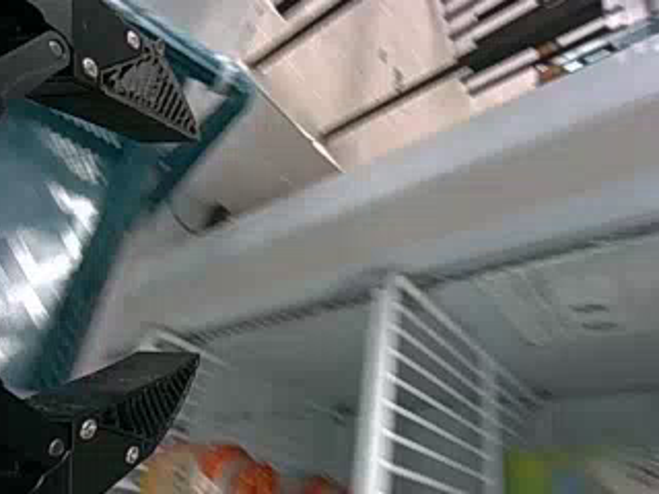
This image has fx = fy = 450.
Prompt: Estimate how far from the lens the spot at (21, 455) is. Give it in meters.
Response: 0.102

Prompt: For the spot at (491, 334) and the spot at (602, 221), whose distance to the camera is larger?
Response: spot at (491, 334)

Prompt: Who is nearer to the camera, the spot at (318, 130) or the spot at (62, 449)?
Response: spot at (62, 449)

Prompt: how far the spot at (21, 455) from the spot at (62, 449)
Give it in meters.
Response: 0.009

